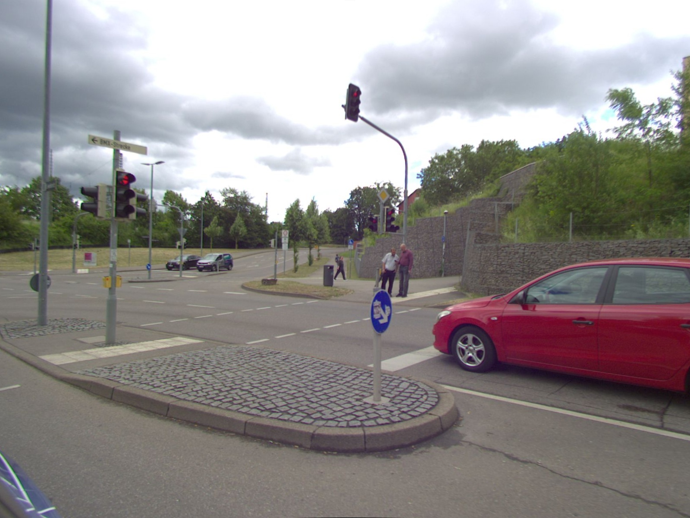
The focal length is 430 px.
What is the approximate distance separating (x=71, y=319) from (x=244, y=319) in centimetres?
385

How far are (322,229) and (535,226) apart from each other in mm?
39496

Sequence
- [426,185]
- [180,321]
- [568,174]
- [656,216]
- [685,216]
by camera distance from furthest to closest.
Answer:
[426,185], [568,174], [656,216], [685,216], [180,321]

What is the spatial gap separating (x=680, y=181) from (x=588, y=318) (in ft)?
38.2

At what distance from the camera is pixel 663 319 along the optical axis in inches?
163

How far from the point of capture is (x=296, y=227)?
3783 centimetres

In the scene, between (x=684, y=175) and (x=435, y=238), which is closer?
(x=684, y=175)

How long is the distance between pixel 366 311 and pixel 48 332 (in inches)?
278

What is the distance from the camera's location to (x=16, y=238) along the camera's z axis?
193ft

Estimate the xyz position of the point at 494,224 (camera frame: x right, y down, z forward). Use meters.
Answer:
(6.27, -1.40, 17.91)

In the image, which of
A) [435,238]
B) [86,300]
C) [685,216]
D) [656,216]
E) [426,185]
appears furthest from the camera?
[426,185]

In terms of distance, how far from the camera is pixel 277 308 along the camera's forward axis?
12395mm

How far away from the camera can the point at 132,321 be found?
10405 millimetres

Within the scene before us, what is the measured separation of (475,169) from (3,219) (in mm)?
69513

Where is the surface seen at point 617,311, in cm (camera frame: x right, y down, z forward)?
(283, 53, 442)

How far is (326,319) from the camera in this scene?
1023 cm

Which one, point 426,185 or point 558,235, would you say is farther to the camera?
point 426,185

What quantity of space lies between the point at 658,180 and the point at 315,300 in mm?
11783

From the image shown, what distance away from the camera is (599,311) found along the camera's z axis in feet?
14.9

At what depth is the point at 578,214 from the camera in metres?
14.6

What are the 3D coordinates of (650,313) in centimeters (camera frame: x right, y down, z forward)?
(302, 52, 420)

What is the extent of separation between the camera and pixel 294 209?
38.1 meters
